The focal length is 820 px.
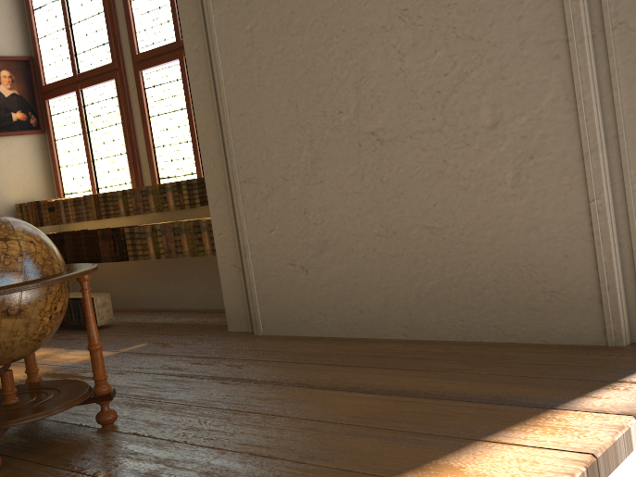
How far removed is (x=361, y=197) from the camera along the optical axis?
6250mm

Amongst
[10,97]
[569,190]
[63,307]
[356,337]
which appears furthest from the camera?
[10,97]

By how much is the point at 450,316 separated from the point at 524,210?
3.19ft

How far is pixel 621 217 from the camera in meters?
5.14

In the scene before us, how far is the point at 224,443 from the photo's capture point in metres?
4.38

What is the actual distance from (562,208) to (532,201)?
201 mm

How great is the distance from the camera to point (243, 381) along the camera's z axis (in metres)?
5.63

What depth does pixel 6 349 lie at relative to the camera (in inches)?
182

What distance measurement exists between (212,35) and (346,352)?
293cm

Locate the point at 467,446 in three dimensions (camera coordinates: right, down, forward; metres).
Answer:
(0.69, 0.96, 3.85)

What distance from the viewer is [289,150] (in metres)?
6.63

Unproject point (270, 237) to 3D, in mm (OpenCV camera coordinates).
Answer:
(-399, -8, 6906)

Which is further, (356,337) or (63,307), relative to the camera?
(356,337)

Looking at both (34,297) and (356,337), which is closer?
(34,297)

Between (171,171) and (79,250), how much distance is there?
1.44 metres

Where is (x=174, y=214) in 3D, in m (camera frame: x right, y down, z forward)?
(-1.61, -0.27, 9.16)

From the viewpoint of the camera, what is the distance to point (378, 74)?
598cm

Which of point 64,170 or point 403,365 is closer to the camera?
point 403,365

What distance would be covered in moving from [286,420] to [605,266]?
7.21ft

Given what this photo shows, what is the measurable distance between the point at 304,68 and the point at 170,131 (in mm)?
2974

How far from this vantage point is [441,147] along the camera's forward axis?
5.75m

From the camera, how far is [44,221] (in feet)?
31.8

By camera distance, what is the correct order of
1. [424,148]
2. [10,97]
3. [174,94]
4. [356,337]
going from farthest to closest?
[10,97] > [174,94] > [356,337] > [424,148]
